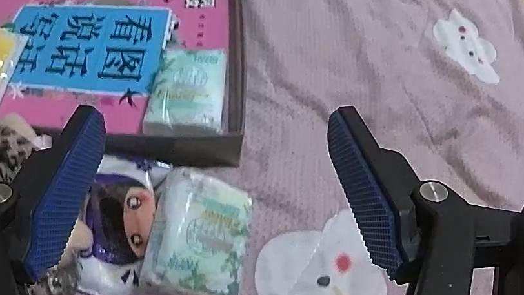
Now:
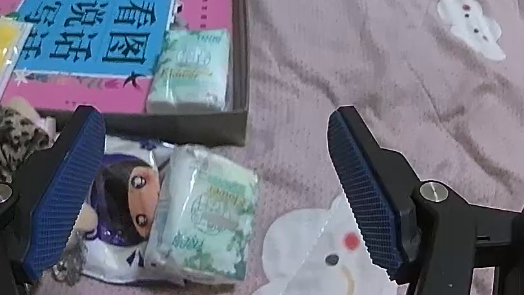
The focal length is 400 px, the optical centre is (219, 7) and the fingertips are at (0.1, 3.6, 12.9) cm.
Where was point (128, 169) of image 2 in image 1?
[123, 189]
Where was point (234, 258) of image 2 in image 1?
[228, 279]
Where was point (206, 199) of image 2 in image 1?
[201, 221]
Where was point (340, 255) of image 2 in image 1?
[331, 276]
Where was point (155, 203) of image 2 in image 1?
[150, 224]
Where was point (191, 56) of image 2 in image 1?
[188, 77]
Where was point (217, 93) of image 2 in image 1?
[213, 115]
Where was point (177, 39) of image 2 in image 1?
[174, 58]
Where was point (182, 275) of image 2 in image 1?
out of view
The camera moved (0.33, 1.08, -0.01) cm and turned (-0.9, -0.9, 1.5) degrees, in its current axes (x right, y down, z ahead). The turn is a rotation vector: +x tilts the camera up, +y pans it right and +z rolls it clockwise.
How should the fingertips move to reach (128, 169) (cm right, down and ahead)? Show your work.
Match in image 1: (123, 189)
Lens distortion: too large to triangulate
Depth ≈ 22.0 cm
Right of the camera ≈ -5.4 cm
Down from the camera ≈ 9.6 cm
Offset = (right, down, depth) − fingertips = (-5.4, 9.6, 22.0) − (0.1, 3.6, 12.9) = (-5.5, 6.0, 9.1) cm
Between the fingers? no
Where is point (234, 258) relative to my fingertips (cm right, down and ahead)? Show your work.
Match in image 1: (228, 279)
Lens distortion: too large to triangulate
Depth ≈ 19.2 cm
Right of the camera ≈ 0.8 cm
Down from the camera ≈ 14.0 cm
Offset = (right, down, depth) − fingertips = (0.8, 14.0, 19.2) − (0.1, 3.6, 12.9) = (0.7, 10.4, 6.3) cm
Between the fingers? no
